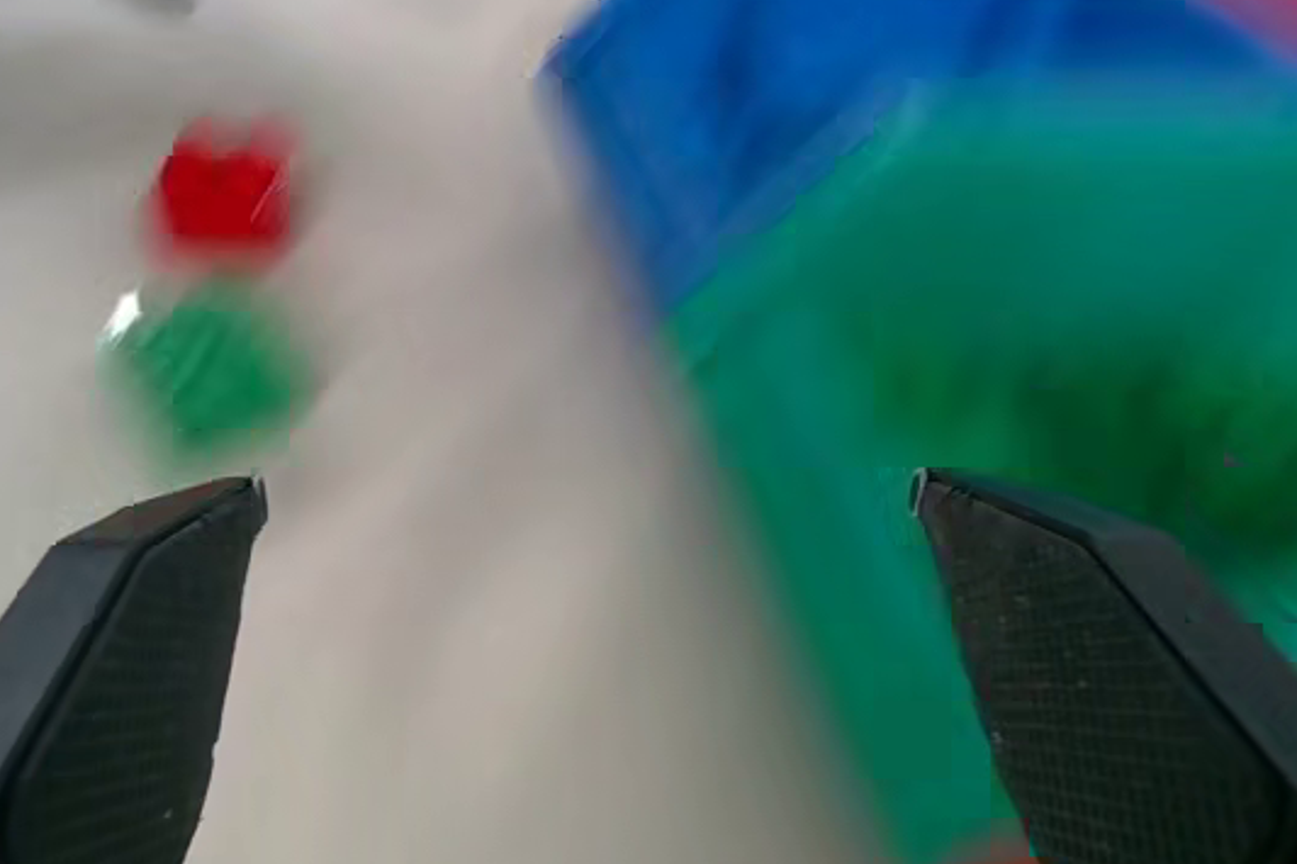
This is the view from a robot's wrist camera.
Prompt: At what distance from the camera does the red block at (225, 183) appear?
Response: 24.2 centimeters

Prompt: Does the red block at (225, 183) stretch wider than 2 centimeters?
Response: yes

